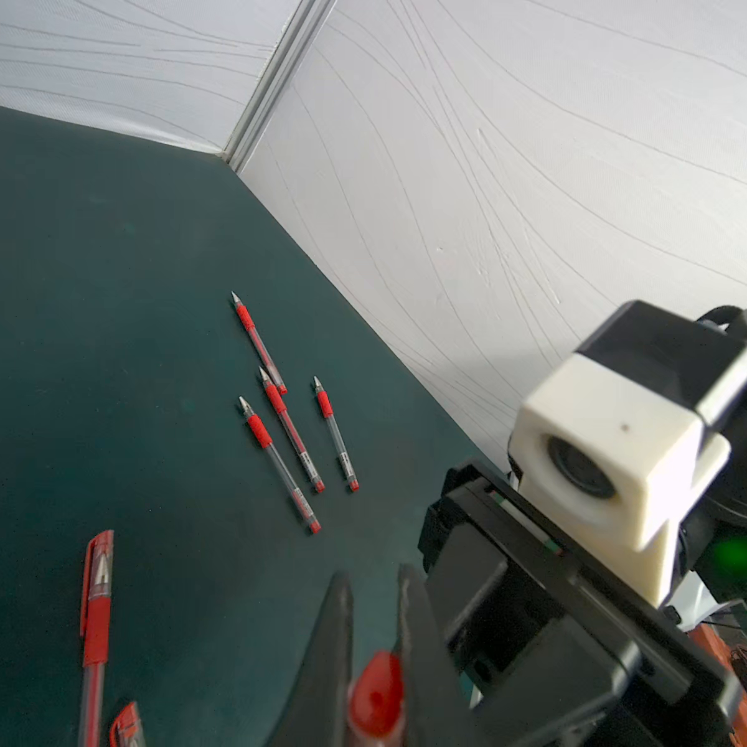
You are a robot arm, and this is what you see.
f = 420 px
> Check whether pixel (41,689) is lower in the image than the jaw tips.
yep
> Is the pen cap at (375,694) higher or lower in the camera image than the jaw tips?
lower
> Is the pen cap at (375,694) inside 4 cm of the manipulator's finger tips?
yep
